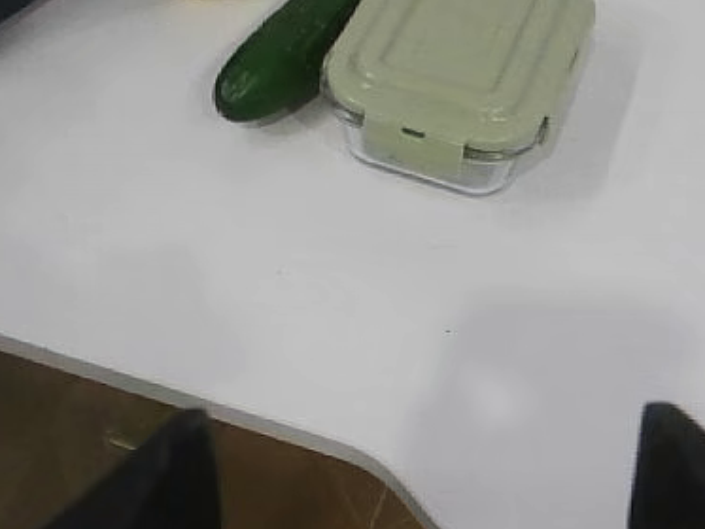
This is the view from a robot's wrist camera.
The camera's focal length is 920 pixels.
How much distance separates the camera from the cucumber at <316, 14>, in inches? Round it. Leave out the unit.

18

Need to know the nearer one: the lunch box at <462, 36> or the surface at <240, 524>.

lunch box at <462, 36>

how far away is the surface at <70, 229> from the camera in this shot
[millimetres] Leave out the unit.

434

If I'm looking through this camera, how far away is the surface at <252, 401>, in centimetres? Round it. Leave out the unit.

38

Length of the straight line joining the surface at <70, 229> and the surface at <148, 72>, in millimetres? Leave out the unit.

103

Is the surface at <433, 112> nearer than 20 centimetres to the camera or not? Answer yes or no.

no

